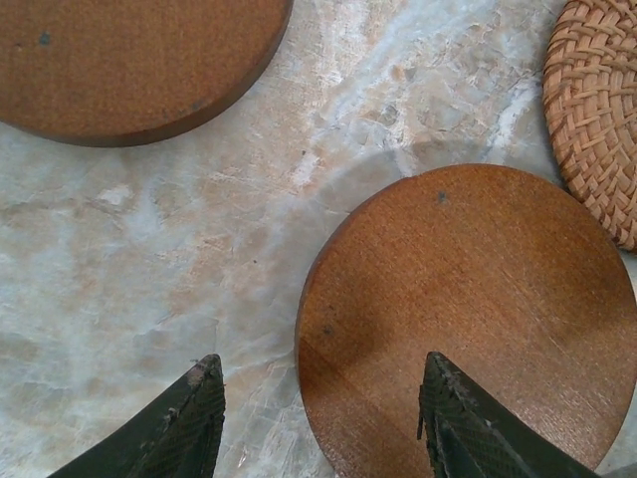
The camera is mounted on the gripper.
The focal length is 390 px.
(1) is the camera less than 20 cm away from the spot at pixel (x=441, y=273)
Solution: yes
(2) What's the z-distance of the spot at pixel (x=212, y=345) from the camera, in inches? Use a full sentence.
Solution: From where the picture was taken, the spot at pixel (x=212, y=345) is about 4.4 in away.
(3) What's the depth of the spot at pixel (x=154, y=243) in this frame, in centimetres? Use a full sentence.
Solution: The spot at pixel (x=154, y=243) appears at a camera distance of 11.0 cm.
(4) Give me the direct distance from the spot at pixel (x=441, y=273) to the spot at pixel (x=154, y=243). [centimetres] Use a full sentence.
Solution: The distance from the spot at pixel (x=441, y=273) to the spot at pixel (x=154, y=243) is 8.2 cm.
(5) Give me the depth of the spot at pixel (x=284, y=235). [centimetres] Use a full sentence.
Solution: The spot at pixel (x=284, y=235) is at a depth of 11.6 cm.
